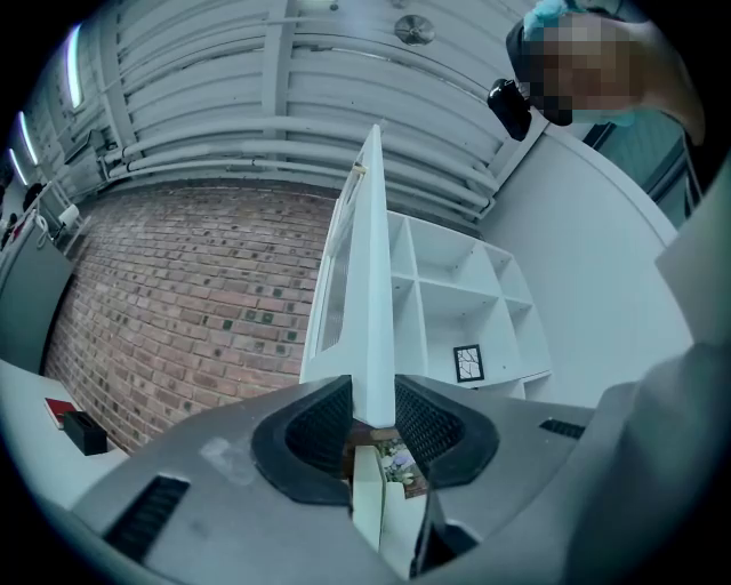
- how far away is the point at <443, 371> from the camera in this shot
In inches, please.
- about 25.3 in
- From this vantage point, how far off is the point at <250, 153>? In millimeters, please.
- about 881 mm
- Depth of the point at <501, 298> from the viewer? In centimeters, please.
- about 60.5 cm
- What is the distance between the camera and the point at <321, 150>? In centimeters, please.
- about 90.0 cm
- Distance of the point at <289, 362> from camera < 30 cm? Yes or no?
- no
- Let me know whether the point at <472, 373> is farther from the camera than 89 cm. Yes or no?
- no
